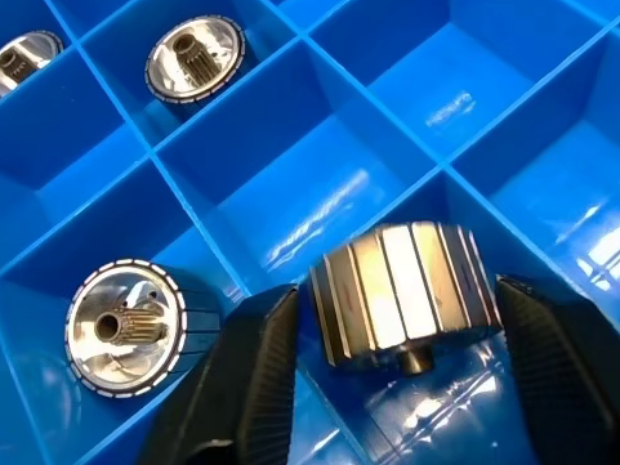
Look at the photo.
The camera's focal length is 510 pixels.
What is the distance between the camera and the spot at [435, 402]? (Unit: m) 0.119 m.
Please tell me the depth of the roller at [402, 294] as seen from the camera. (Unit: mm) 97 mm.
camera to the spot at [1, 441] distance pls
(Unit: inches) 4.2 in.
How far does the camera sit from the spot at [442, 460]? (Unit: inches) 4.5 in.
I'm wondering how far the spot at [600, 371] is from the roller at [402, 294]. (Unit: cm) 3.9 cm.
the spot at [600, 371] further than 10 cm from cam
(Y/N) N.
